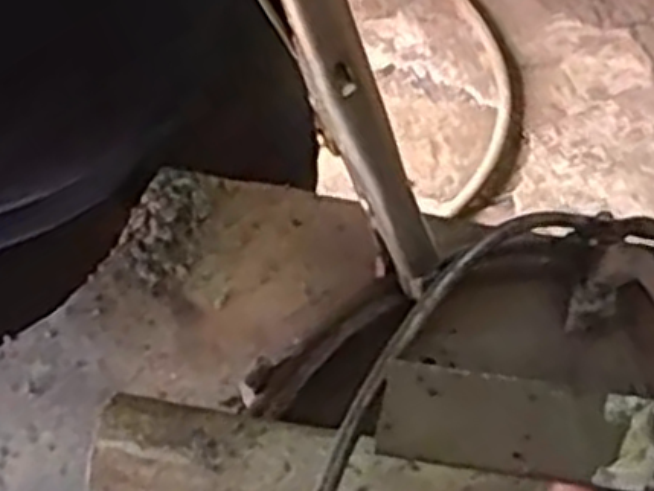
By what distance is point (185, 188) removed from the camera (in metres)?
0.37

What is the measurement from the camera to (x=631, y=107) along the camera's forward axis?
1.41 meters

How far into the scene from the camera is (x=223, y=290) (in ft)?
1.17

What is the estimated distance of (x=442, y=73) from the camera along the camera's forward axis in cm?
142.2

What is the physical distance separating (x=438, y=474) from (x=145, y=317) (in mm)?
117

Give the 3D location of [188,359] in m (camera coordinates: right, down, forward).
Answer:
(-0.045, 0.037, 0.347)

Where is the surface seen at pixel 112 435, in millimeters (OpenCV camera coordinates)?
(-58, 51, 288)

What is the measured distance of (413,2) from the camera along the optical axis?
1475mm

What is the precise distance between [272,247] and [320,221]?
2.0 cm

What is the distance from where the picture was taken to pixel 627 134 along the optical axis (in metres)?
1.39

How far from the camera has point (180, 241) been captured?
0.36 meters

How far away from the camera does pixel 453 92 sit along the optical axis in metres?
1.41

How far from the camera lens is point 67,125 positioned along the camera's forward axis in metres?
0.32

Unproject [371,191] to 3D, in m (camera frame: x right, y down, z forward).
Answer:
(0.013, -0.015, 0.292)
